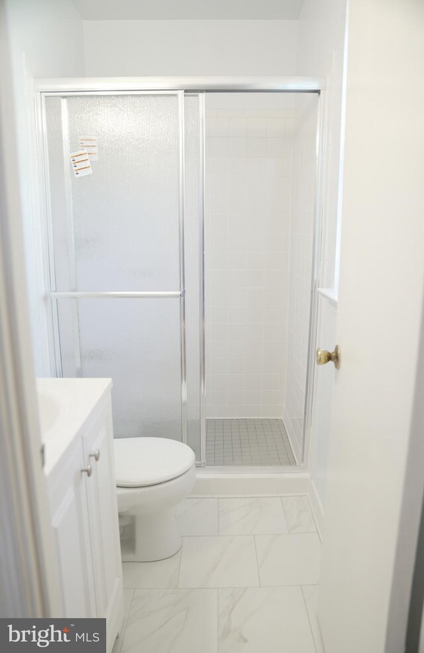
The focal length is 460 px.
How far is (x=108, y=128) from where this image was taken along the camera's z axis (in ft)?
7.06

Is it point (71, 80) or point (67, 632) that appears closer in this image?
point (67, 632)

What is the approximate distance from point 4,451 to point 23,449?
2 centimetres

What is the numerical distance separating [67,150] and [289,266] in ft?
5.31

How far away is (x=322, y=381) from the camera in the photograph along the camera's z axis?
7.06ft

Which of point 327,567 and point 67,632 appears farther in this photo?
point 327,567

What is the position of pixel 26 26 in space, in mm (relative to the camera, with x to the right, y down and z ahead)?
(-842, -1356, 2104)

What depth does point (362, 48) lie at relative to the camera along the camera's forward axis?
107cm

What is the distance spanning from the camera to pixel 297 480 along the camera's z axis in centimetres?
241

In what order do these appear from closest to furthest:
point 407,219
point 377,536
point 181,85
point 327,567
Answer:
point 407,219 → point 377,536 → point 327,567 → point 181,85

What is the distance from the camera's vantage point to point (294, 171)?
2982 millimetres

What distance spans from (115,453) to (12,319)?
59.2 inches

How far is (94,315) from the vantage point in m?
2.31

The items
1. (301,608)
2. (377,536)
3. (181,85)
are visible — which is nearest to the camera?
(377,536)

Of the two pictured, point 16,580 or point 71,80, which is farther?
point 71,80

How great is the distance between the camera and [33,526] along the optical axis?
675mm

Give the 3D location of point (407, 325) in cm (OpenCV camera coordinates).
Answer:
(34, 0, 81)

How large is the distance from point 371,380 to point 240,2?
2.56 meters

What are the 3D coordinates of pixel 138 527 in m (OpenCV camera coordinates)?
(-0.31, 0.84, 1.94)

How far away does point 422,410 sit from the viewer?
2.57ft

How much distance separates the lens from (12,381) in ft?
2.02

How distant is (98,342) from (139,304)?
29 cm

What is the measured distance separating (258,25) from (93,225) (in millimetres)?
1735
